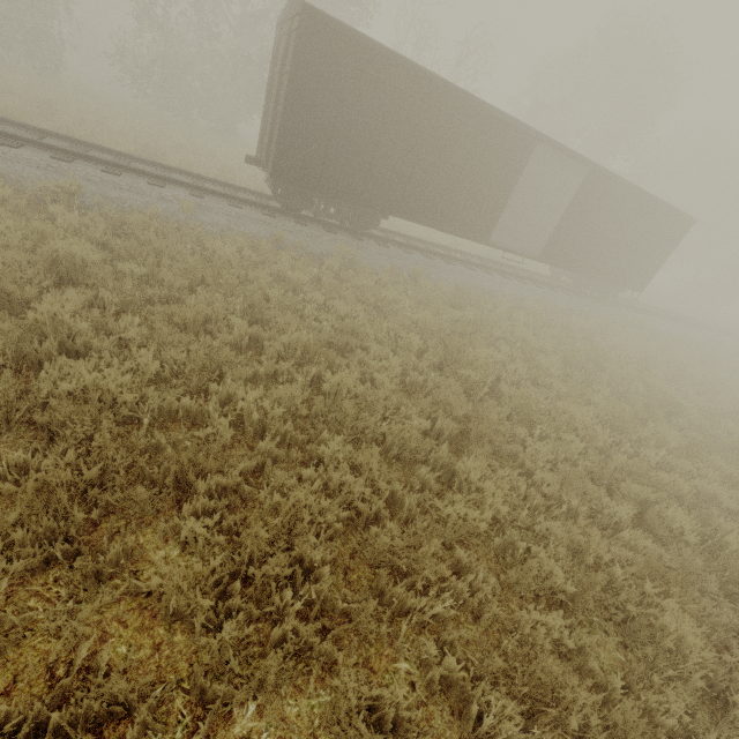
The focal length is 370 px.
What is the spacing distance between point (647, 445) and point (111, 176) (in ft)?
45.2

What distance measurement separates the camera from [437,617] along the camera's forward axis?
3.49 meters

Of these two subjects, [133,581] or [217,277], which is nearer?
[133,581]

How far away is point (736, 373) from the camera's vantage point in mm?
16906

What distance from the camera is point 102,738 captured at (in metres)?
2.29

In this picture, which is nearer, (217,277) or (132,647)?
(132,647)

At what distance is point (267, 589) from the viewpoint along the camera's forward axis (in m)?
3.11

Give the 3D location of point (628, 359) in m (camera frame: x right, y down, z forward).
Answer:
(8.69, -0.33, 12.38)

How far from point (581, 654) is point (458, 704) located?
60.2 inches

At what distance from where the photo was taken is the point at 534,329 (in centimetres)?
1252

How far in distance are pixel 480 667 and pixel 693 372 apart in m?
15.7

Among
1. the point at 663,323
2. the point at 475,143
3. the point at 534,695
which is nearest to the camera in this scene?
the point at 534,695

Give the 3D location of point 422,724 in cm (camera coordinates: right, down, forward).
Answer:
(41, 277, 288)

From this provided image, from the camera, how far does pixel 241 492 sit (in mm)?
3971

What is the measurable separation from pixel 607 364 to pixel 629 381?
2.47ft

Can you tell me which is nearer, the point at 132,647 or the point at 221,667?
the point at 132,647

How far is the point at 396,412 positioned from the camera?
6.12 meters

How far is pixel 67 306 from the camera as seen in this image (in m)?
4.74

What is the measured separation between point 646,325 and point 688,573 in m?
16.9

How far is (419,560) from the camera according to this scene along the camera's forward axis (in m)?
3.70

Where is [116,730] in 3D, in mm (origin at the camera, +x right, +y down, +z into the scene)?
(-1604, 2283, 2338)

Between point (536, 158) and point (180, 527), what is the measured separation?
18766mm

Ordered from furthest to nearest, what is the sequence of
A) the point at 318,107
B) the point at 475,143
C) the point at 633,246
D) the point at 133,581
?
1. the point at 633,246
2. the point at 475,143
3. the point at 318,107
4. the point at 133,581
